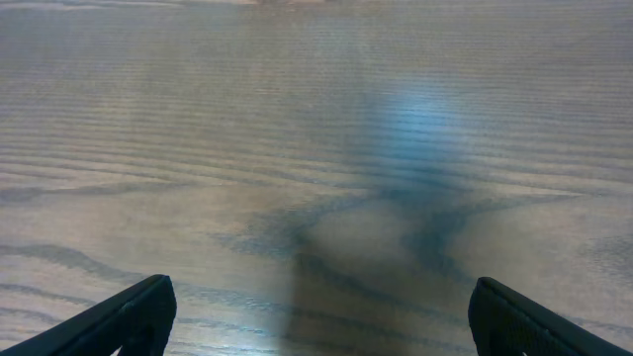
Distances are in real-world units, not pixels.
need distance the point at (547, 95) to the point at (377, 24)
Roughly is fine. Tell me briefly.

My estimate is 14 cm.

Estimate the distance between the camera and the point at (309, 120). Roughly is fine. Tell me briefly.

Estimated at 24 cm.

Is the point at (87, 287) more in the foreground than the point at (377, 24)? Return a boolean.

True

